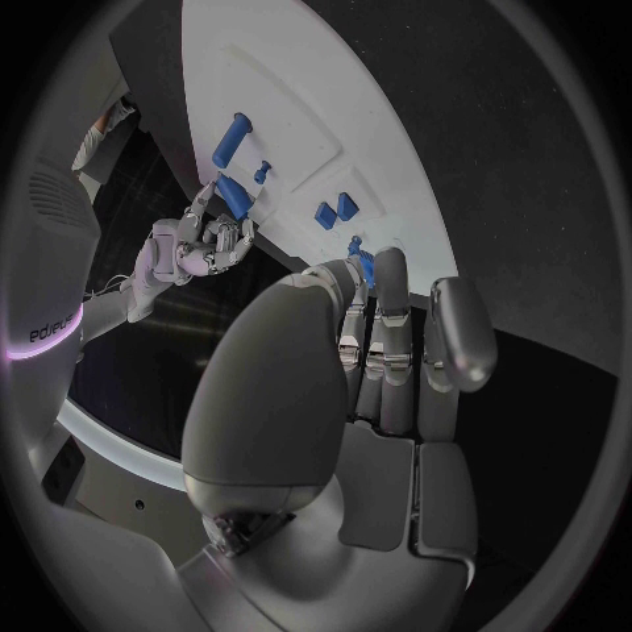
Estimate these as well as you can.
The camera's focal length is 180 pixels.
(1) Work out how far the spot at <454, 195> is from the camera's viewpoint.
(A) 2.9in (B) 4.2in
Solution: B
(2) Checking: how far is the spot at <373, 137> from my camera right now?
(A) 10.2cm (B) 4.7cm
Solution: A
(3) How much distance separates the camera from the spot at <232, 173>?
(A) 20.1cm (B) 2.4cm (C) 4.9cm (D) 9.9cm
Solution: A
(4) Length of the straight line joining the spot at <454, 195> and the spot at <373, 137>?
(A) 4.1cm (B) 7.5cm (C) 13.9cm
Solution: B
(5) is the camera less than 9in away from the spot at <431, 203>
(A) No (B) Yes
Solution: B
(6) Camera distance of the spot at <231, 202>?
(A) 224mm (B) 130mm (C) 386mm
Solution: A
